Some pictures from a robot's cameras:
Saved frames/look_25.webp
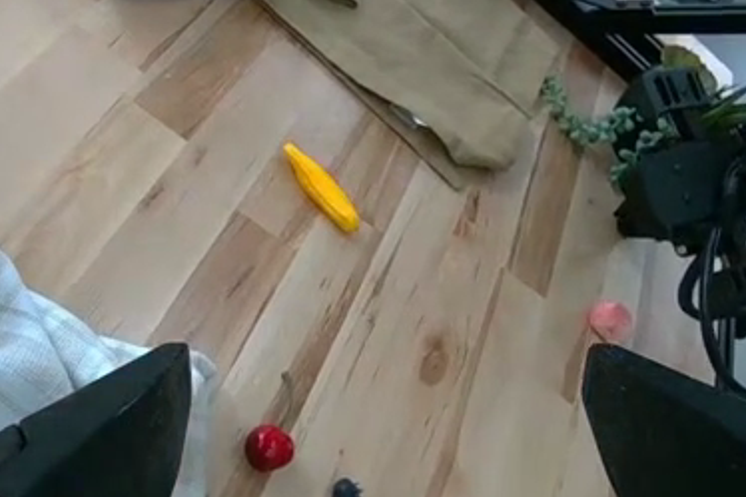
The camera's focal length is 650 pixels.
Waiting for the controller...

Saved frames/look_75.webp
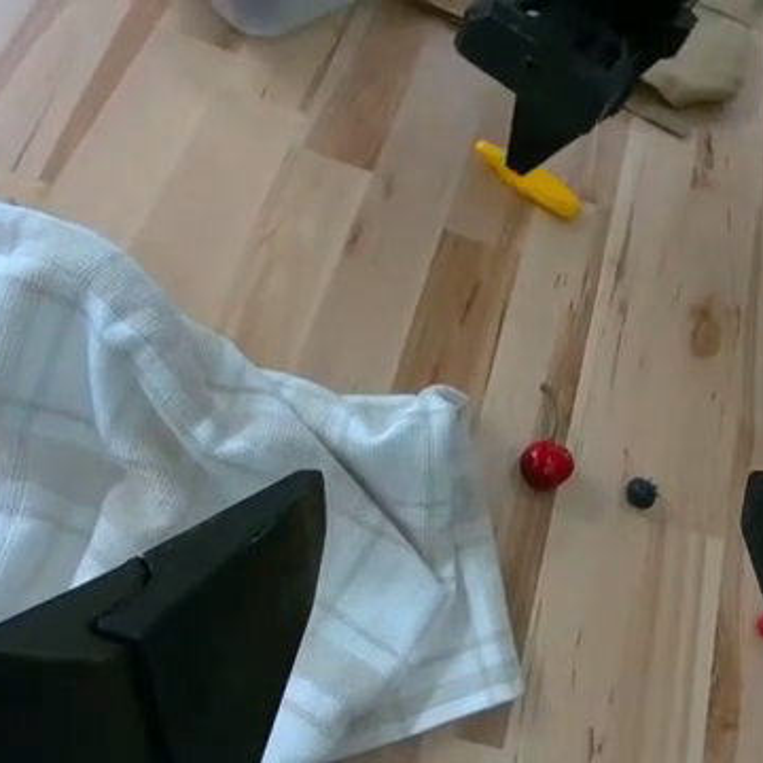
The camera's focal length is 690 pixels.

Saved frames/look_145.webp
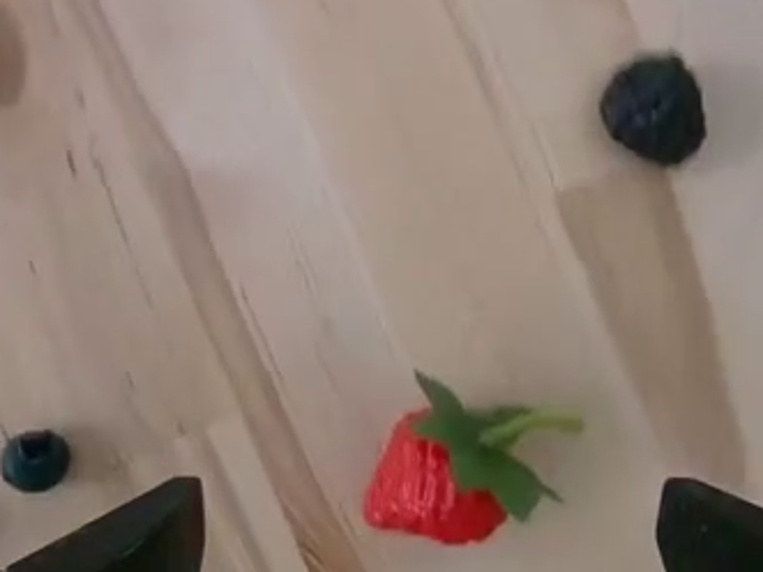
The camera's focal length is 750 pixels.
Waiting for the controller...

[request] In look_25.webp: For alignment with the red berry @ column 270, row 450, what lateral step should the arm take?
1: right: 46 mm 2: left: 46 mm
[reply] 2
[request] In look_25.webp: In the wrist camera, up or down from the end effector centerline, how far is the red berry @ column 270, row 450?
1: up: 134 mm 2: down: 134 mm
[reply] 2
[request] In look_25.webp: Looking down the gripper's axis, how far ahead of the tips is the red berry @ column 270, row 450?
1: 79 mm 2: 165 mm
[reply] 2
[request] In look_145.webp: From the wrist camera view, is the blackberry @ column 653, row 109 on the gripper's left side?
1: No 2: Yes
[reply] 1
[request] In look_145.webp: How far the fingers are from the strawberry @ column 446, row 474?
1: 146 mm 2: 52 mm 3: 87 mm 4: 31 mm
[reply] 2
